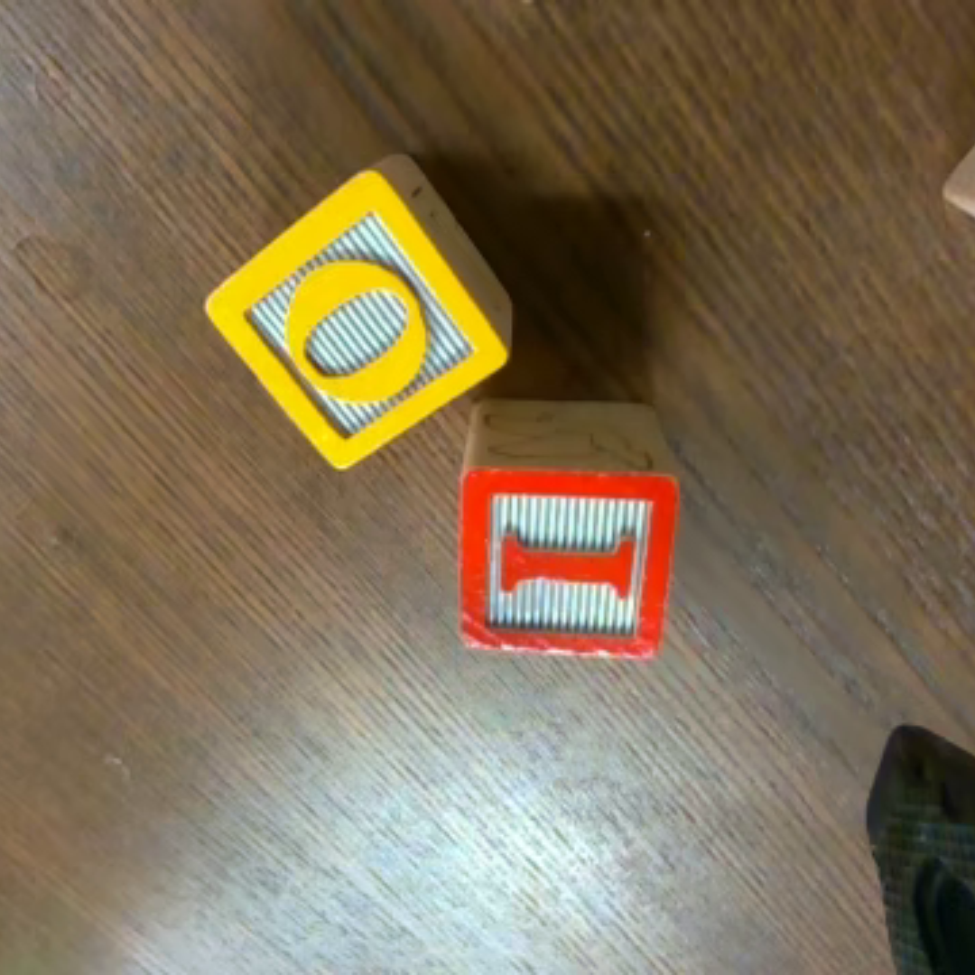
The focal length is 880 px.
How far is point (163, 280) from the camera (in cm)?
15.0
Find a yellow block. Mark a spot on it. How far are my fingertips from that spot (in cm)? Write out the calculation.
Where the fingertips would meet: at (373, 800), depth ~ 9.5 cm
Yellow block: at (377, 253), depth ~ 11.3 cm
Forward = object depth - fingertip depth = 11.3 - 9.5 = 1.8 cm
Right of the fingertips ~ 0.0 cm
Down from the fingertips ~ -6.4 cm
Straight-line distance = sqrt(forward**2 + right**2 + down**2) = sqrt(1.8**2 + 0.0**2 + (-6.4)**2) = 6.6 cm
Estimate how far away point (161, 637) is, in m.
0.181
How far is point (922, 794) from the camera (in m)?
0.079
